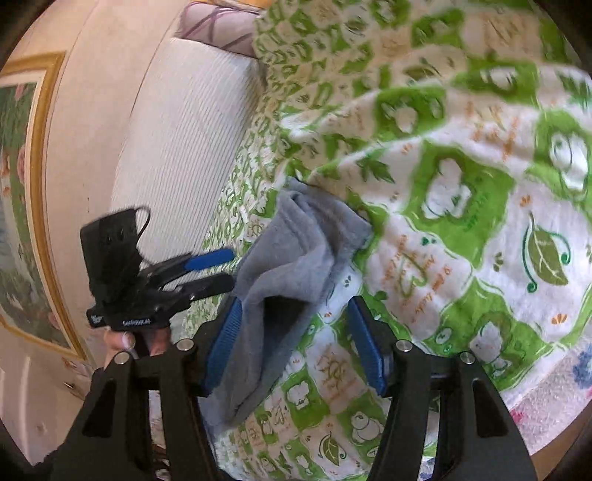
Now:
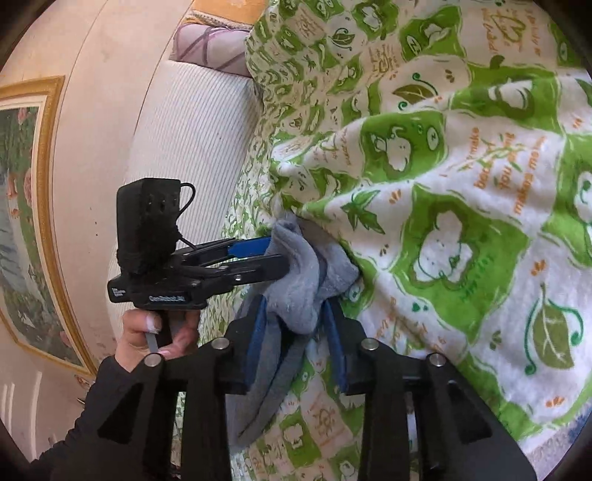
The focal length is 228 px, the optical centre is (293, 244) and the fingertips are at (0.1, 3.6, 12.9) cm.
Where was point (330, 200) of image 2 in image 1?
[344, 159]
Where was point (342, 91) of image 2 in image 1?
[353, 71]
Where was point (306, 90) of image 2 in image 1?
[314, 69]
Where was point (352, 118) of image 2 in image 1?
[362, 92]
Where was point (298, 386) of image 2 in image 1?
[304, 341]
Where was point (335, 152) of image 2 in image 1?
[349, 118]
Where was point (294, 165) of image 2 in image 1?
[308, 132]
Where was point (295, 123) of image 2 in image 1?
[302, 99]
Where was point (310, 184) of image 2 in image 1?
[321, 149]
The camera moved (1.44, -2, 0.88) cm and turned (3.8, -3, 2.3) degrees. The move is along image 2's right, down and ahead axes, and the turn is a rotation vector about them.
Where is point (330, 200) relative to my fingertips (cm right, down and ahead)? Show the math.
Match in image 1: (344, 159)
Lens distortion: too large to triangulate
Estimated depth ≈ 11.7 cm
Right of the camera = (x - centre x) * depth / focal length = (330 - 293) * 11.7 / 228 = 1.9 cm
Down from the camera = (y - centre y) * depth / focal length = (200 - 244) * 11.7 / 228 = -2.3 cm
From the fingertips = (right, down, depth) - fingertips = (1.9, -2.3, 11.7) - (0.1, 3.6, 12.9) = (1.8, -5.9, -1.2) cm
Between the fingers? no
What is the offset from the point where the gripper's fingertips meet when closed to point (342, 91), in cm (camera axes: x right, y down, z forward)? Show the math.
Match in image 1: (353, 71)
Lens distortion: too large to triangulate
Estimated depth ≈ 14.5 cm
Right of the camera ≈ 3.8 cm
Down from the camera ≈ -11.9 cm
From the fingertips = (right, down, depth) - fingertips = (3.8, -11.9, 14.5) - (0.1, 3.6, 12.9) = (3.7, -15.5, 1.6) cm
Between the fingers? no
